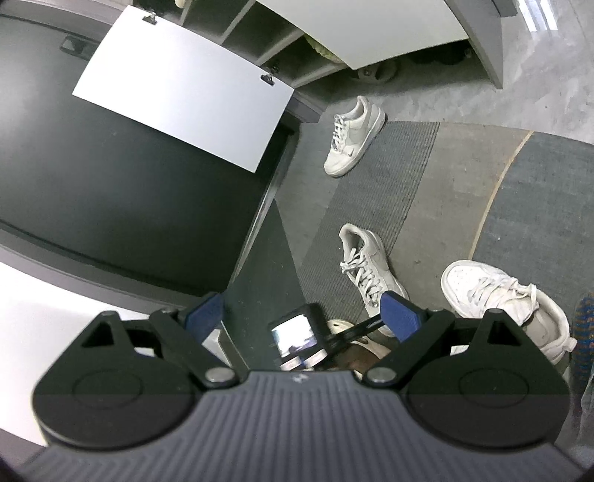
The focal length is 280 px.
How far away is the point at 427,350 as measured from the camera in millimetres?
64

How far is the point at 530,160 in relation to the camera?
0.420 m

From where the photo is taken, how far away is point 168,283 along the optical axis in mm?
1136

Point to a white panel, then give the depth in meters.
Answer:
[182,96], 0.824 meters

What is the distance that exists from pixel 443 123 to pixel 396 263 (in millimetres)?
399

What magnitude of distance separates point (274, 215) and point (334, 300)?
532mm

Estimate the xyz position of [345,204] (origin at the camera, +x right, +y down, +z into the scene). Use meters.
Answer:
(0.132, -0.093, 0.848)

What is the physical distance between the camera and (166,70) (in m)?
0.763

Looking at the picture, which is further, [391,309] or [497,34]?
[497,34]

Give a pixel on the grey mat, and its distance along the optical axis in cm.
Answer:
(375, 178), 77.8 cm

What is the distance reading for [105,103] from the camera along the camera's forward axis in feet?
2.250

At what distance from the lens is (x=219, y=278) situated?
1.257m

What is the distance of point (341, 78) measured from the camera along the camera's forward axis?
1.081 meters

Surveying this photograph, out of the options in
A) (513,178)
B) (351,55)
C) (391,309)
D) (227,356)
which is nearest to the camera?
(391,309)

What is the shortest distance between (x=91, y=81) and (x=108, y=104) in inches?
5.02

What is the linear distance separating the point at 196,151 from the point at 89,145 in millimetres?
483

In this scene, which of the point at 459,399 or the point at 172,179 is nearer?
the point at 459,399

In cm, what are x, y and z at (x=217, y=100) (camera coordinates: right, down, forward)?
(-30.8, -48.6, 89.2)

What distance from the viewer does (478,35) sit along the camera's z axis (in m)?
0.414
